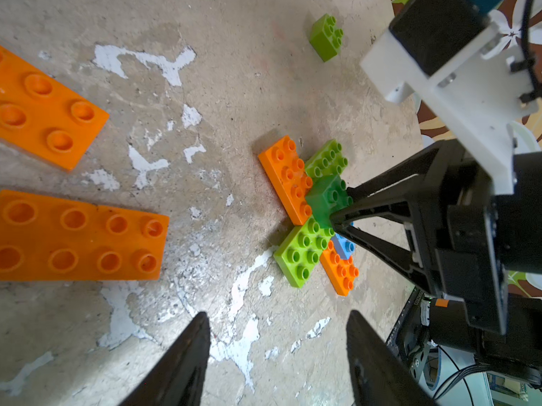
Q1. For which would a laser rangefinder at the camera measure a shorter light flight time: the orange brick @ (2, 97) or the lime green brick @ (299, 252)?
A1. the orange brick

Q2. Along the image's horizontal, which way should someone push the orange brick @ (2, 97) to move it toward the lime green brick @ (299, 252), right or left?
A2. right

Q3. If crop_x is updated from the orange brick @ (2, 97)'s center x to the lime green brick @ (299, 252)'s center x, does the crop move toward the right or left?
A3. right

Q4. Which of the lime green brick @ (299, 252) or the orange brick @ (2, 97) would a ball rolled straight from the camera at constant speed take longer to hit, if aimed at each in turn?
A4. the lime green brick

